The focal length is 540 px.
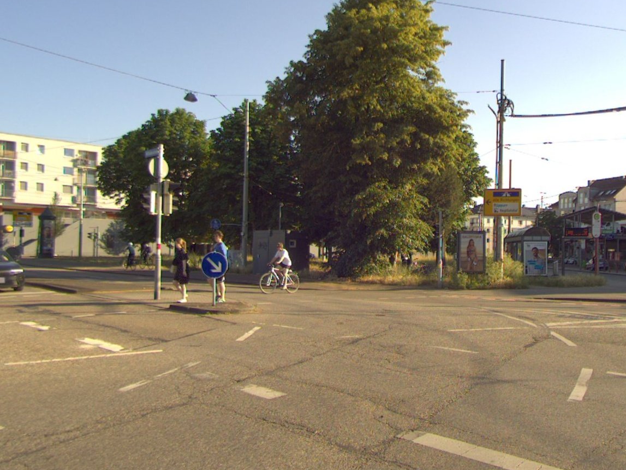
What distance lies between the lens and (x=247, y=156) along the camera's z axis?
42.6 metres

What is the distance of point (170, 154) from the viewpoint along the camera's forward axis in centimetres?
4970

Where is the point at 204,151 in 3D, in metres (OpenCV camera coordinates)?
(-9.73, -7.25, 50.19)

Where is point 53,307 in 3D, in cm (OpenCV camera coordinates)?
(-573, 156, 1270)

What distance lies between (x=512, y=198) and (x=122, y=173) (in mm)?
39739

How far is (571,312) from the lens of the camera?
1126cm

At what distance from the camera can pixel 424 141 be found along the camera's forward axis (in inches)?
1084

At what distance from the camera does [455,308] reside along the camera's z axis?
40.2ft

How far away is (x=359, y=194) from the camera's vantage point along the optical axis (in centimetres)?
2693

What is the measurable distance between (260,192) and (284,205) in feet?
7.29

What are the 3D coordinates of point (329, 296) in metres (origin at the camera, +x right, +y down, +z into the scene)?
(0.52, 1.75, 15.89)

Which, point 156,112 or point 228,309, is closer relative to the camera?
point 228,309

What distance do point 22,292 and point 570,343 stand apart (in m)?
15.3

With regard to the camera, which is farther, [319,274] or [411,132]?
[319,274]

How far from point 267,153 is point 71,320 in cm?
3441

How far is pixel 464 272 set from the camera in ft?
88.6

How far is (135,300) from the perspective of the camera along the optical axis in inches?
554

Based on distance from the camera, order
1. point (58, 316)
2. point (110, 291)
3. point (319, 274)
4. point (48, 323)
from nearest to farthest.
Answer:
point (48, 323) → point (58, 316) → point (110, 291) → point (319, 274)

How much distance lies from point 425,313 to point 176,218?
42.4 meters

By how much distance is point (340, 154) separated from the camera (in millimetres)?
28549

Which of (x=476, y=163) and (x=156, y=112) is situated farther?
(x=156, y=112)

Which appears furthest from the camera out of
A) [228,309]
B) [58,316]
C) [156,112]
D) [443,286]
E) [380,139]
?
[156,112]

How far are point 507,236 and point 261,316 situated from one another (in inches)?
1037
